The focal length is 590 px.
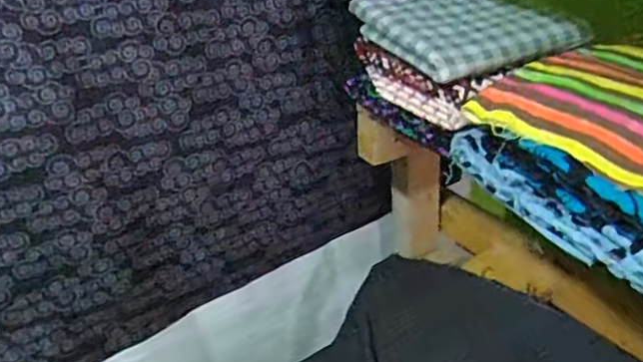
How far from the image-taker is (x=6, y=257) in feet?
1.974

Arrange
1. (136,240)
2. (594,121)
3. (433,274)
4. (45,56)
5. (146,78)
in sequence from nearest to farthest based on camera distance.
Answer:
(594,121), (45,56), (146,78), (136,240), (433,274)

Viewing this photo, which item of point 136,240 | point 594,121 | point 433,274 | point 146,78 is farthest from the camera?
point 433,274

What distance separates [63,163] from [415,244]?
18.13 inches

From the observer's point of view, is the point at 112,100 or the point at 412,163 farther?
the point at 412,163

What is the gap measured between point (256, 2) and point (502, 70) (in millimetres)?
279

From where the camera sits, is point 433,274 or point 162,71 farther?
point 433,274

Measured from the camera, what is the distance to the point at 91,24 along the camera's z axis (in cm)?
55.8

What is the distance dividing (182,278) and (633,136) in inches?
20.88

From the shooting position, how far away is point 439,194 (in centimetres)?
82.1

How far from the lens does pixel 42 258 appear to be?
62.1 cm

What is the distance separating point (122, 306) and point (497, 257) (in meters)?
0.465

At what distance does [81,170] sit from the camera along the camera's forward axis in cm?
60.2

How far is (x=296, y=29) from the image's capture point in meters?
0.684

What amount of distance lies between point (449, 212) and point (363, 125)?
0.719 feet

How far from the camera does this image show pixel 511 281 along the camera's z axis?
2.485 ft

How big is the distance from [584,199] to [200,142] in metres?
0.419

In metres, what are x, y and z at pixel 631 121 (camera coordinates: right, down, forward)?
(0.233, -0.045, 0.427)

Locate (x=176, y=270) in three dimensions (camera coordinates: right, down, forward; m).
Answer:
(-0.172, 0.107, 0.725)

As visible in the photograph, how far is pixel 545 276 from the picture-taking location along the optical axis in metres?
0.717

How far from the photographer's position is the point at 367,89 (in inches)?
25.12

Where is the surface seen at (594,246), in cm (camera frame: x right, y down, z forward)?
(20.0, 4.8, 42.0)

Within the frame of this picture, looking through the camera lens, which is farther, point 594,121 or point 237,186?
point 237,186
